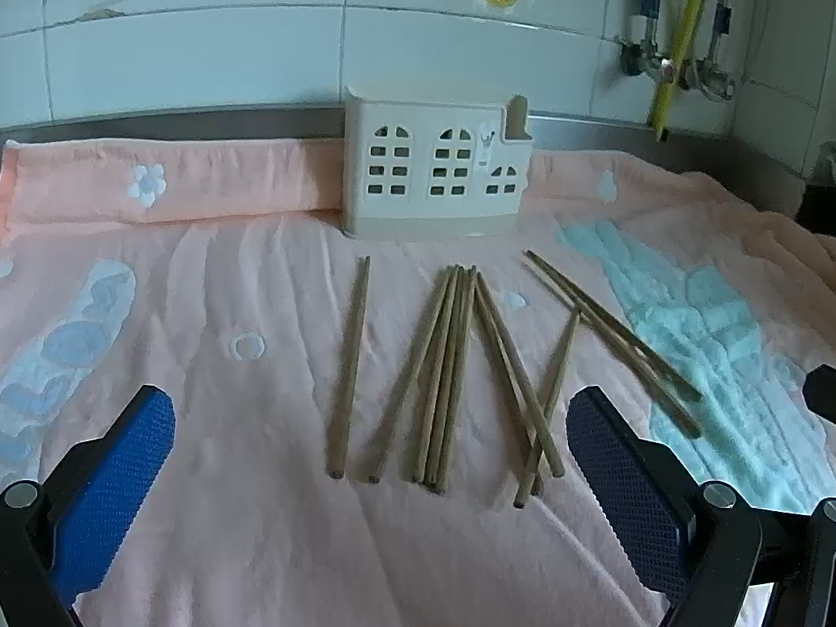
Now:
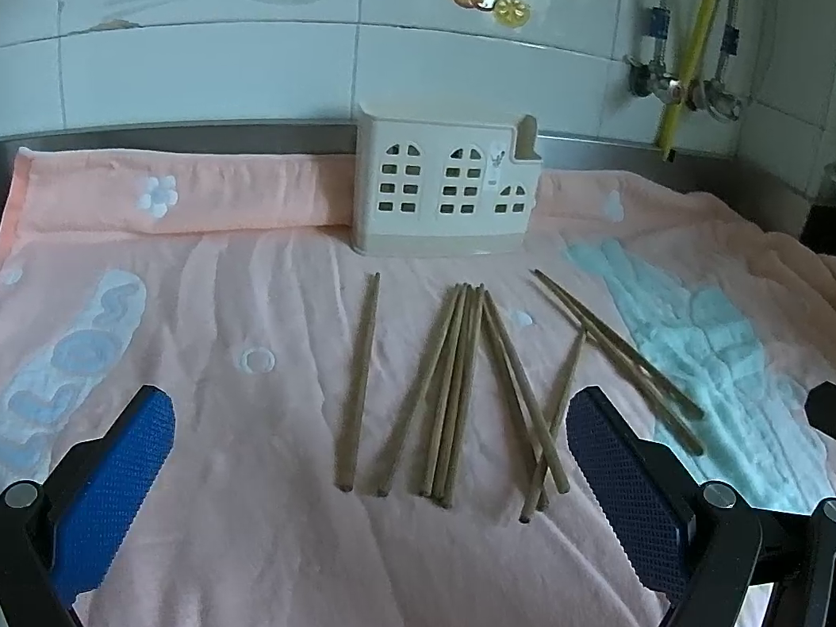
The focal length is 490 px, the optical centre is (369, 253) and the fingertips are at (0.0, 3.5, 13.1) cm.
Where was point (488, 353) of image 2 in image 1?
[481, 335]
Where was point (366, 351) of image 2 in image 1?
[357, 336]
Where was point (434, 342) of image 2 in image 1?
[425, 325]
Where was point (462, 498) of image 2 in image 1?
[456, 483]
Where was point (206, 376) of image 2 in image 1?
[196, 364]
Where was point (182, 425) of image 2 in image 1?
[179, 421]
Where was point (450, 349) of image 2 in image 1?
[442, 332]
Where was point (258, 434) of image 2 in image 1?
[250, 422]
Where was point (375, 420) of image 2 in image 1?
[366, 404]
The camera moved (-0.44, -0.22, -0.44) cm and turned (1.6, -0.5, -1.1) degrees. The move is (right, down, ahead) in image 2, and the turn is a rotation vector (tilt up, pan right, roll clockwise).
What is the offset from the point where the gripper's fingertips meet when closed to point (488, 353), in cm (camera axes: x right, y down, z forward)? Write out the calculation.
In image 1: (481, 335)
Lens distortion: small
With the camera's turn undone = (481, 335) rotated by (-1.6, 0.5, 1.1) degrees = (484, 352)
Shift in x = 484 − 488 = -4 px, too small to triangulate
Depth ≈ 37.1 cm
Right of the camera ≈ 9.3 cm
Down from the camera ≈ 7.8 cm
From the fingertips = (right, down, depth) − fingertips = (9.3, 7.8, 37.1) − (0.0, 3.5, 13.1) = (9.3, 4.3, 24.0) cm
If I closed now, would that point be between the fingertips? no
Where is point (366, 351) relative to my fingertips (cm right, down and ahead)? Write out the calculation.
In image 1: (357, 336)
Lens distortion: small
With the camera's turn undone = (357, 336) rotated by (-1.6, 0.5, 1.1) degrees = (359, 350)
Shift in x = 359 − 366 = -7 px, too small to triangulate
Depth ≈ 35.8 cm
Right of the camera = (x − centre x) × depth ÷ focal length = (366 − 369) × 35.8 ÷ 490 = -0.2 cm
Down from the camera = (y − centre y) × depth ÷ focal length = (351 − 253) × 35.8 ÷ 490 = 7.2 cm
From the fingertips = (right, down, depth) − fingertips = (-0.2, 7.2, 35.8) − (0.0, 3.5, 13.1) = (-0.2, 3.7, 22.7) cm
If I closed now, would that point be between the fingertips? no
